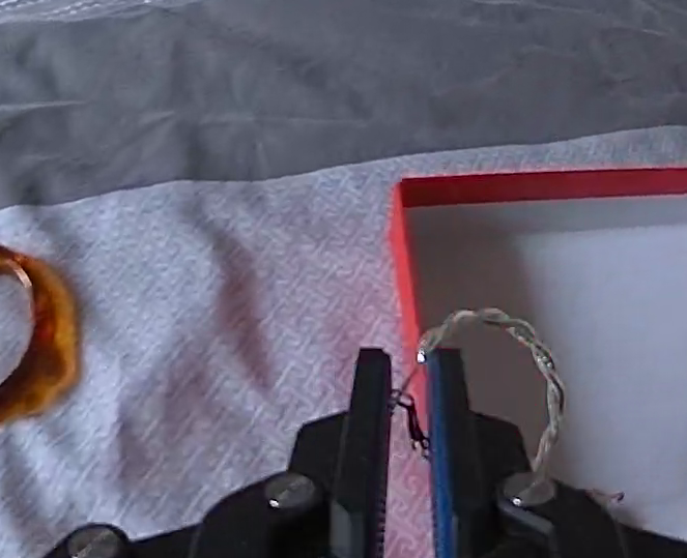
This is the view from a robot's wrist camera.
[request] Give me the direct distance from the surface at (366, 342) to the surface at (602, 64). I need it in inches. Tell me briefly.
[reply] The distance from the surface at (366, 342) to the surface at (602, 64) is 8.5 inches.
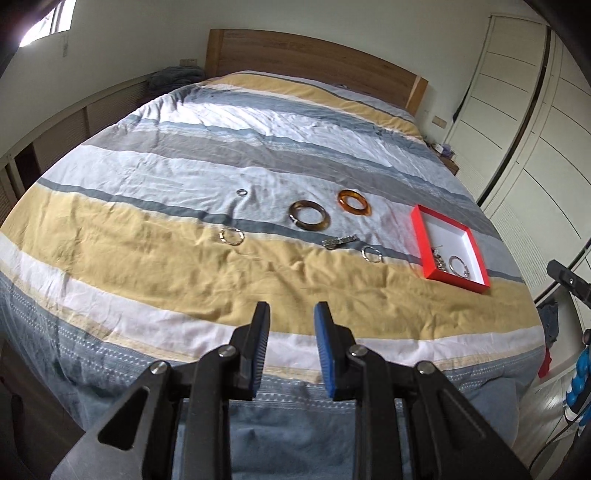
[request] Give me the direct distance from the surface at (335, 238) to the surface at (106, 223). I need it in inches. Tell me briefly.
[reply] The distance from the surface at (335, 238) to the surface at (106, 223) is 16.8 inches.
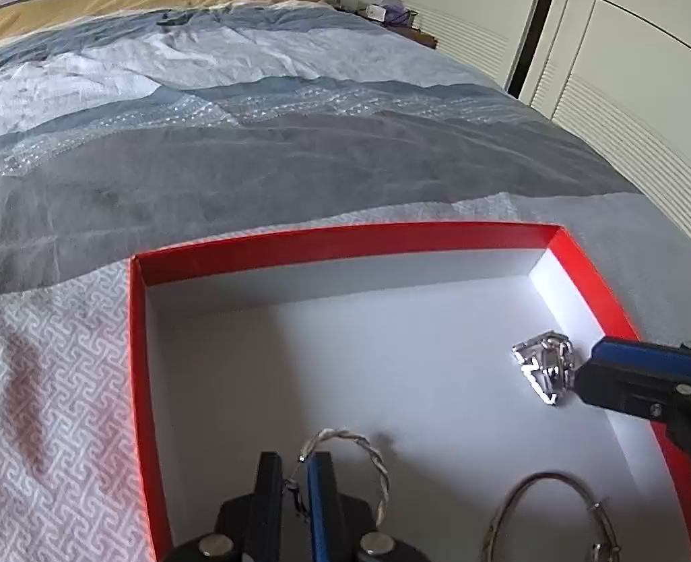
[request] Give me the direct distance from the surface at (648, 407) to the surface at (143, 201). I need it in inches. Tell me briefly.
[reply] The distance from the surface at (648, 407) to the surface at (143, 201) is 10.1 inches.
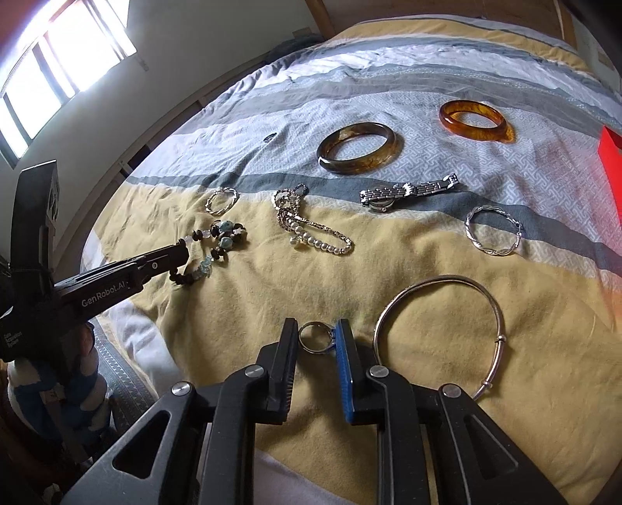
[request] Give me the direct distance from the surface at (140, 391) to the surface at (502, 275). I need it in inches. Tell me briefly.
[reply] The distance from the surface at (140, 391) to the surface at (502, 275) is 10.7 inches.
